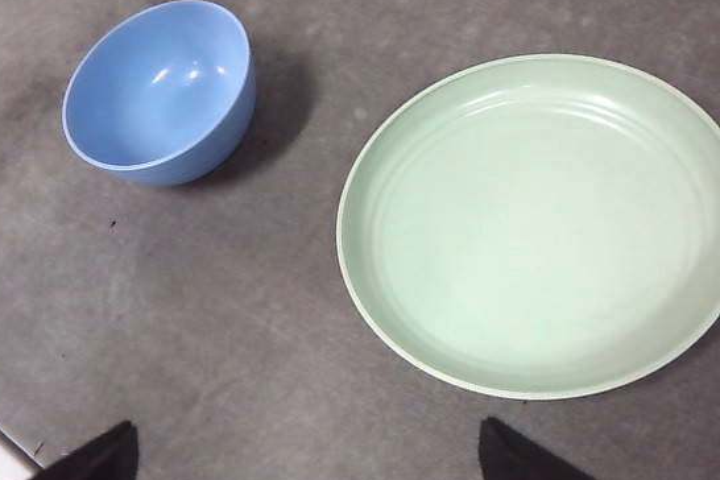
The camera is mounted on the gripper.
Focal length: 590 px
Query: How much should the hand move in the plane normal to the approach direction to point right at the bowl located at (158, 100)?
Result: 4.4 in to the left / 1.9 in up
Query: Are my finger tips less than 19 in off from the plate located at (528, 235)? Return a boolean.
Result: true
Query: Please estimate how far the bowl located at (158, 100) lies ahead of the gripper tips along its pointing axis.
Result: approx. 14.1 in
